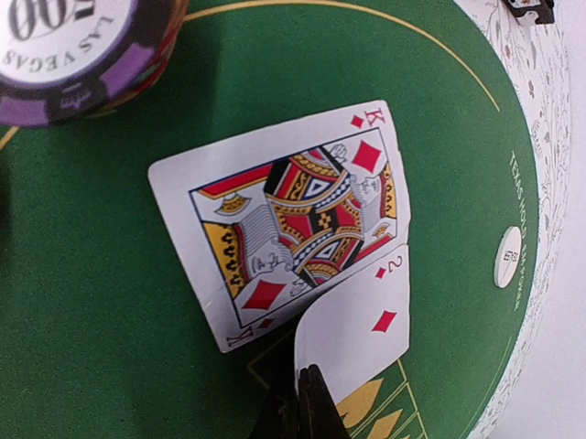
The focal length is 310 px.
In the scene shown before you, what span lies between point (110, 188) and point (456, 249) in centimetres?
15.6

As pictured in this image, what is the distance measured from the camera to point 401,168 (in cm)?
11.5

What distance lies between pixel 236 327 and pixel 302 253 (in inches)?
1.18

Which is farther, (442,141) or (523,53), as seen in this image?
(523,53)

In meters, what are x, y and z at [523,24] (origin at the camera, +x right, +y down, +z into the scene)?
(0.193, -0.164, 0.179)

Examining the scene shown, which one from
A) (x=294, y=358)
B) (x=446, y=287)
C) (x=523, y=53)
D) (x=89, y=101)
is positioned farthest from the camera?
(x=523, y=53)

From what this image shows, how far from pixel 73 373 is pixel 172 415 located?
0.04 m

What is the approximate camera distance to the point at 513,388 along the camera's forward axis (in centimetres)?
36.7

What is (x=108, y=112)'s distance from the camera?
0.06m

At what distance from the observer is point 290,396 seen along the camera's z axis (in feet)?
0.25

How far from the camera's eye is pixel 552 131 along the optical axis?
0.823 ft

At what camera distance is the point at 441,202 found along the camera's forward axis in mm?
135

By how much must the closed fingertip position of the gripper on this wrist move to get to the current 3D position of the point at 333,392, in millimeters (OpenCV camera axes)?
(15, 21, 23)

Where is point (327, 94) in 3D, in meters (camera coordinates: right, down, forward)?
(0.010, -0.039, 0.093)

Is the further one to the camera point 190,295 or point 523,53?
point 523,53

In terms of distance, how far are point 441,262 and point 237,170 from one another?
0.372 feet

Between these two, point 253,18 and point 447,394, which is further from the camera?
point 447,394

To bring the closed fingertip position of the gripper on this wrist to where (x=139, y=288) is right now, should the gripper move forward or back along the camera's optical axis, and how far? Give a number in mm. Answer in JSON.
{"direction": "back", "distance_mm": 20}

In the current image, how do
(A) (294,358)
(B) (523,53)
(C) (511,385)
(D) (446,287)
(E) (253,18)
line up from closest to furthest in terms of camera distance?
(E) (253,18)
(A) (294,358)
(D) (446,287)
(B) (523,53)
(C) (511,385)

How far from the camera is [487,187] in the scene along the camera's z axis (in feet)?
0.53

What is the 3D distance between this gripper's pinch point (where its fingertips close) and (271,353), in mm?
12

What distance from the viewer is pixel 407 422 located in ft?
0.54

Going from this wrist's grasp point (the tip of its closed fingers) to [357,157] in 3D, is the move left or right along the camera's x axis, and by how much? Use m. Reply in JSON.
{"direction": "right", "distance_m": 0.019}

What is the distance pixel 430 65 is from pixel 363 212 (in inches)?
3.03

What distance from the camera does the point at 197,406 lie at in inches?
3.39

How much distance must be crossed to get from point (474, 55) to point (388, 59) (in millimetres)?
80

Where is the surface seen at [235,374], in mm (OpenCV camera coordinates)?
(-19, 51, 92)
